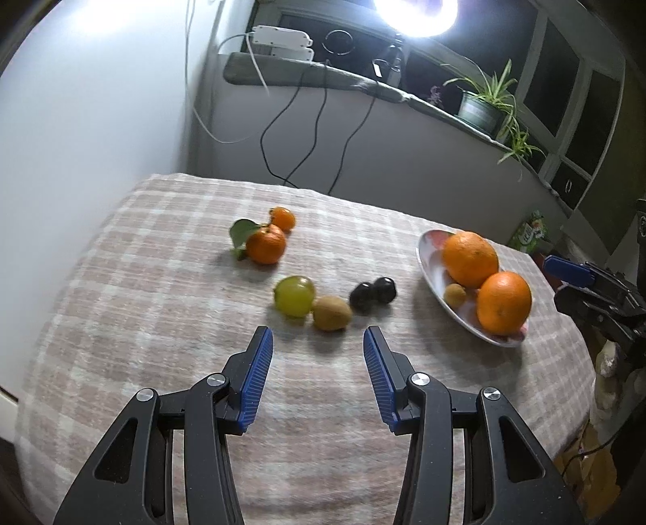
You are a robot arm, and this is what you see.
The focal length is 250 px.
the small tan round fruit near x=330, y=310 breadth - 3.0 cm.
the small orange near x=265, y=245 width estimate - 3.7 cm.
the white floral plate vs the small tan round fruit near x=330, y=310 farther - The white floral plate.
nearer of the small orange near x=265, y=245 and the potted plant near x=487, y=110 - The small orange.
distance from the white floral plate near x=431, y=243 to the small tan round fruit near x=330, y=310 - 17.6 cm.
